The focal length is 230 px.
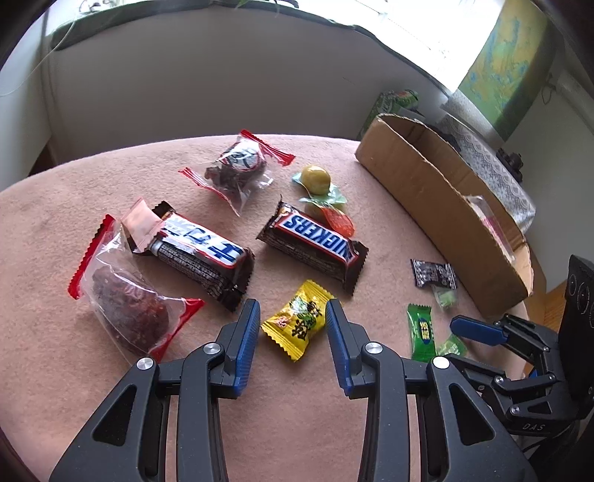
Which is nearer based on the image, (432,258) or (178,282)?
(178,282)

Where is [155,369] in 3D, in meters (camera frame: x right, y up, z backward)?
(-0.050, -0.044, -0.063)

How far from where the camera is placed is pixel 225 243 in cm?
12.5

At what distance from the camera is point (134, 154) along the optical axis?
0.539 feet

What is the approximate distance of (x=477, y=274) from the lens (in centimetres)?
17.3

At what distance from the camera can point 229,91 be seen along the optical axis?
0.511 metres

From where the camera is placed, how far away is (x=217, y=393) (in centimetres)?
6.5

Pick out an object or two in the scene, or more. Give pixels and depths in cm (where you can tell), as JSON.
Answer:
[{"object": "yellow candy", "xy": [299, 320], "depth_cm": 12.3}, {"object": "orange wrapper", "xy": [338, 220], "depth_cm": 15.8}, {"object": "pink cloth-covered table", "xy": [44, 230]}, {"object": "round yellow-green sweet", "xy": [316, 180], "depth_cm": 18.9}]

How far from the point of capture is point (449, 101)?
2.431 ft

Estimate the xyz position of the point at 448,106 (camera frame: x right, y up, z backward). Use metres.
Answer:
(0.777, 0.699, -0.775)

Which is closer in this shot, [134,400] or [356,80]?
[134,400]

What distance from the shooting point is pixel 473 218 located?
15.8 centimetres

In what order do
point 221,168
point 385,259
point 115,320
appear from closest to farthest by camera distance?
point 115,320 < point 221,168 < point 385,259

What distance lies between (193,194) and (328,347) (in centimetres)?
14.4

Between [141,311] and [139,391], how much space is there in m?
0.039

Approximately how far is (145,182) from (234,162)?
7.8 cm

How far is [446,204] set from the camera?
17.9cm

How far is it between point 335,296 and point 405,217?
137mm
